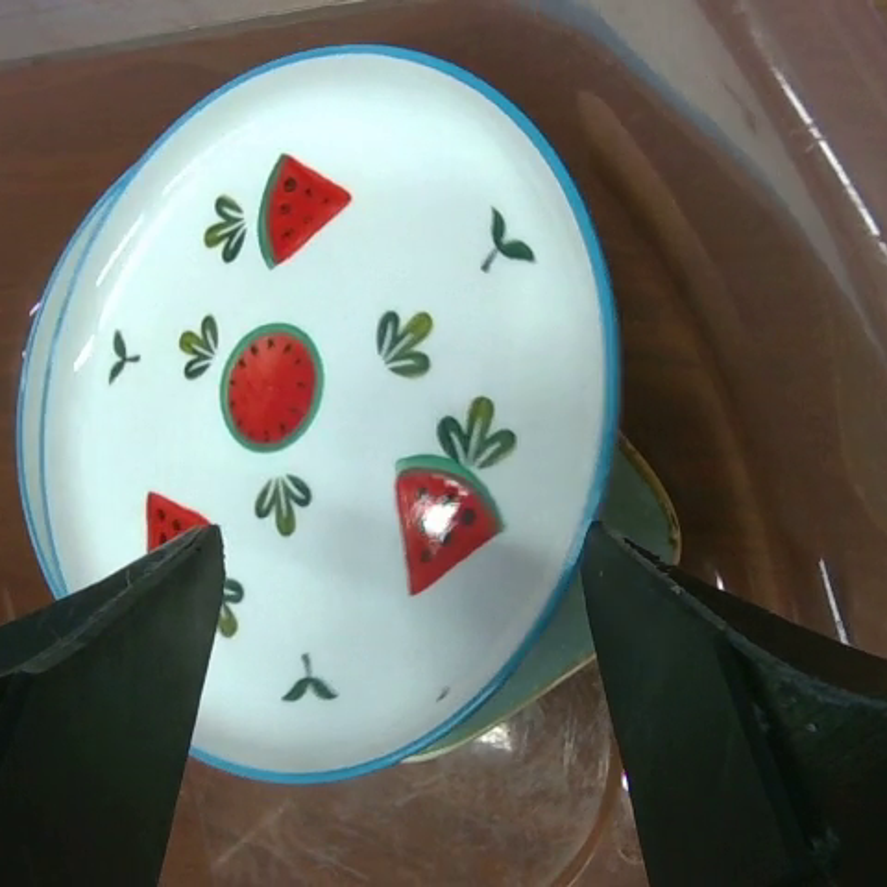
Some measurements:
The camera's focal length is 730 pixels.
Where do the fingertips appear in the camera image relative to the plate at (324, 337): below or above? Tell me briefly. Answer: The fingertips appear below the plate at (324, 337) in the camera image.
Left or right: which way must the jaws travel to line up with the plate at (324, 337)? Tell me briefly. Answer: The plate at (324, 337)? left.
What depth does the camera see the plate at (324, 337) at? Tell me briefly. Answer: I'd say 22.5 centimetres.
